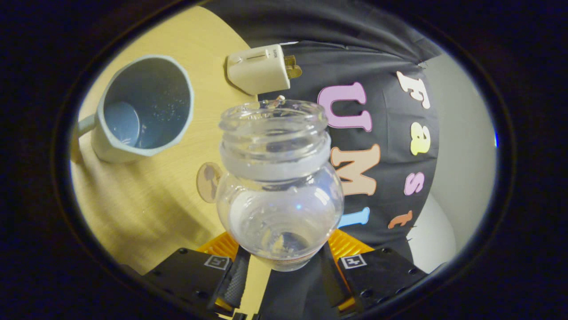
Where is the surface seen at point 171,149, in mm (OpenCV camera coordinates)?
(-167, -28, 161)

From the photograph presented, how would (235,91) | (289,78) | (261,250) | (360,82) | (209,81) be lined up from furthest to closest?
(360,82)
(289,78)
(235,91)
(209,81)
(261,250)

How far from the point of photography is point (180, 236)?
146 mm

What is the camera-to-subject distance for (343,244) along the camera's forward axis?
3.64 inches

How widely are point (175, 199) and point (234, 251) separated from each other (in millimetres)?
144

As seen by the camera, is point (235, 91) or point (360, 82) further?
point (360, 82)

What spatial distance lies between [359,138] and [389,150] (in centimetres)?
23.2

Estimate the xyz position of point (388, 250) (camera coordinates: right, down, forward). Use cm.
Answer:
(6.9, 6.6, 6.2)

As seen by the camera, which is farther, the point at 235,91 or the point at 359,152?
the point at 359,152

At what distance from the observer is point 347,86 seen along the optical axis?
2.170ft

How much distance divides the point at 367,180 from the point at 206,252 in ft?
2.901

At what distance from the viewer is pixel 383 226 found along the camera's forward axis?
840 mm

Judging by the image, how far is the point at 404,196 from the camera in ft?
2.540

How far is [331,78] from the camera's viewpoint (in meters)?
0.659

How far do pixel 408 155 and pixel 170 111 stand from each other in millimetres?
1114

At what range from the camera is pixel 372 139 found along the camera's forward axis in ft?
2.360

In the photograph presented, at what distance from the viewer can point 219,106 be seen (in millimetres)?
290

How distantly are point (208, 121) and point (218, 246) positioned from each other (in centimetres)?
26.3

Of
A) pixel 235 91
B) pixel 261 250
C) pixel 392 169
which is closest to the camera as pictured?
pixel 261 250

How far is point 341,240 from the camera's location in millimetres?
99

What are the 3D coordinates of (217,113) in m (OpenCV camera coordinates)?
(-0.157, -0.135, 0.284)

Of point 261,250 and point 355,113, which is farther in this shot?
point 355,113
